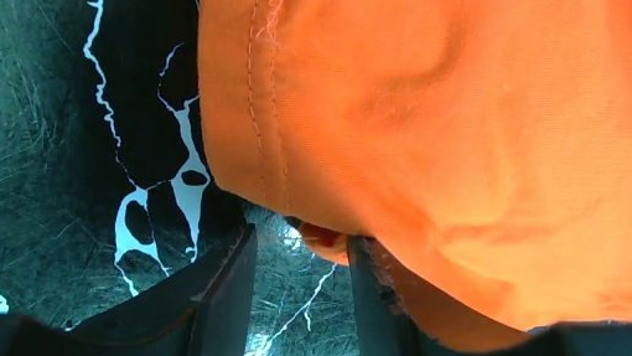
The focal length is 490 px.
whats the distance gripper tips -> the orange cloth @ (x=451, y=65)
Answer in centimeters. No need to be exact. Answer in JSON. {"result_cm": 7}
